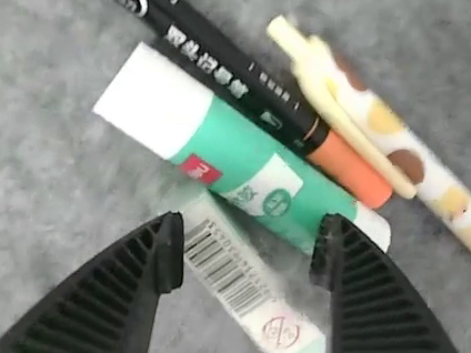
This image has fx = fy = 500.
Q: The barcode label length?
A: 2.7 centimetres
Q: What's the distance from my viewpoint to the barcode label?
A: 13.0 centimetres
Q: How much jaw opening does the barcode label require?
A: 1.2 centimetres
